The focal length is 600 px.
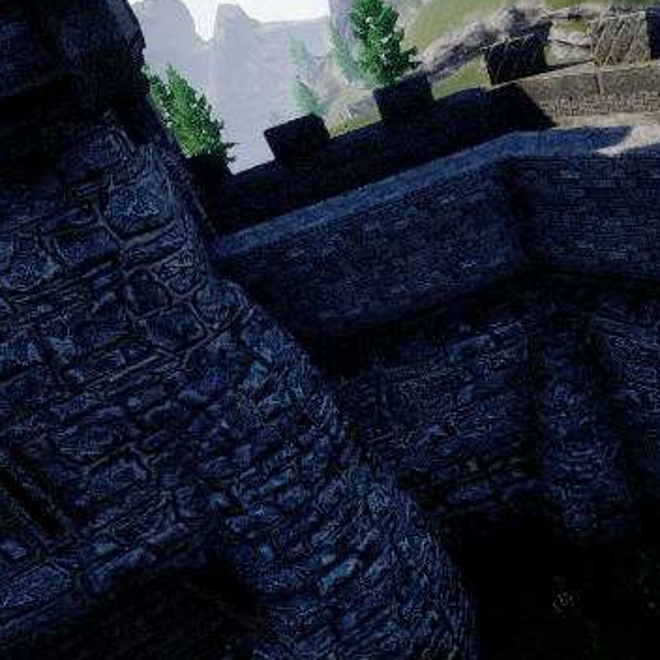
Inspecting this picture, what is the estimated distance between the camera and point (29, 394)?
9724 millimetres

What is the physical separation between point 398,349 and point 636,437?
6217 millimetres

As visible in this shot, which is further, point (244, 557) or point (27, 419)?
point (244, 557)

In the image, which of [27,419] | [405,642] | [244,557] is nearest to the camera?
[27,419]

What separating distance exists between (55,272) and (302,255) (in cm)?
421

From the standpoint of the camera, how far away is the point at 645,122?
1148 centimetres

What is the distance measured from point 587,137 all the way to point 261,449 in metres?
7.77

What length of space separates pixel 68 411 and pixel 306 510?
424 cm

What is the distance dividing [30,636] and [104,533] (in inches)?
85.8

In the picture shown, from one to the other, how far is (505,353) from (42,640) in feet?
32.7

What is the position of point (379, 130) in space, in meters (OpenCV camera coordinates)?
(1.24, -4.96, 14.35)

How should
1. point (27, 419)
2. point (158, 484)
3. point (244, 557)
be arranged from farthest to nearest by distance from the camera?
point (244, 557)
point (158, 484)
point (27, 419)

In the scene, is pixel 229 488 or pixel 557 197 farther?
pixel 229 488

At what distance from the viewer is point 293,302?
1220 cm

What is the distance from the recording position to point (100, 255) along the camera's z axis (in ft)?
29.5

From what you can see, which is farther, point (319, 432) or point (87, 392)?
point (319, 432)

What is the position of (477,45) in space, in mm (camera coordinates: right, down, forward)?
(17678, -34382, 66981)

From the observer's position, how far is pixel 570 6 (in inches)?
2073

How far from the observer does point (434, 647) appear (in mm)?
13665

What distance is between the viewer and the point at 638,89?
11641 millimetres

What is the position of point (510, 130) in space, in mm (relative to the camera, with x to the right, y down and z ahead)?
(4517, -4990, 13998)

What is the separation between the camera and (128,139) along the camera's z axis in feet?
28.6

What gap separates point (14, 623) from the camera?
1155 centimetres
